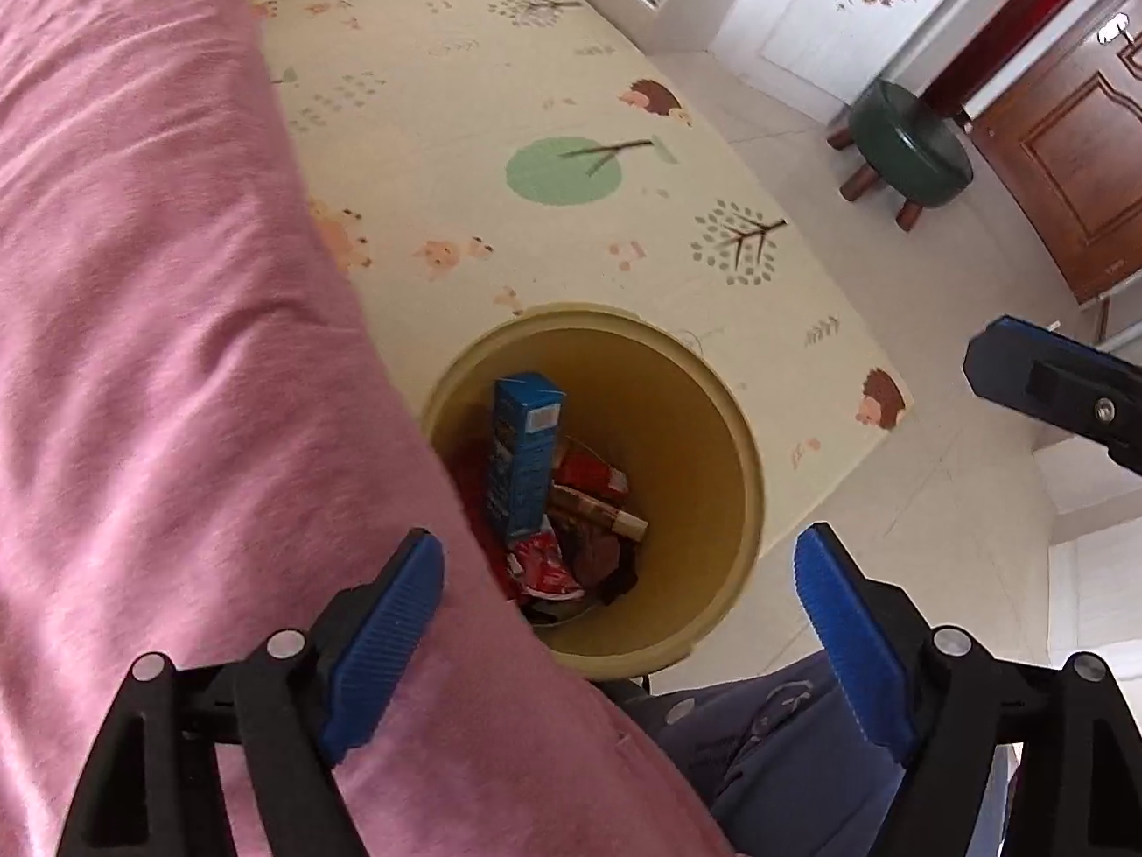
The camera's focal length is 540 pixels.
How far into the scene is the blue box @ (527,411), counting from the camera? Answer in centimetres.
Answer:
About 45.9 centimetres.
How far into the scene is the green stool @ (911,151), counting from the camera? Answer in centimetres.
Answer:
About 95.7 centimetres.
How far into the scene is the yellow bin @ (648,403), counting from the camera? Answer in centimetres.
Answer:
About 53.0 centimetres.
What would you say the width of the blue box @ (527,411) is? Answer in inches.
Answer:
Something like 2.3 inches.
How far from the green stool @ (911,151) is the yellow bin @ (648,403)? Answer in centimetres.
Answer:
Just about 91.4 centimetres.
